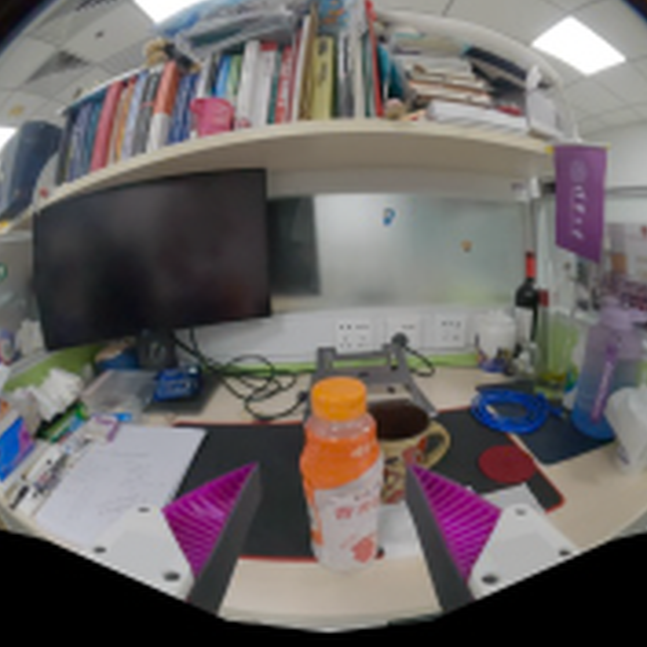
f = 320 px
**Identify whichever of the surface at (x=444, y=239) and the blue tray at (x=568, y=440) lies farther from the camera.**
The surface at (x=444, y=239), by depth.

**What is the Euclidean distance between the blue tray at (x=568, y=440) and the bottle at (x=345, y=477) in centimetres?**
Looks like 42.6 cm.

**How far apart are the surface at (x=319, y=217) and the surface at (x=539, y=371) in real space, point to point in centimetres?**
That's roughly 58.6 cm.

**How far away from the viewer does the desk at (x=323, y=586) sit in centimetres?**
The desk at (x=323, y=586) sits about 21.8 cm away.

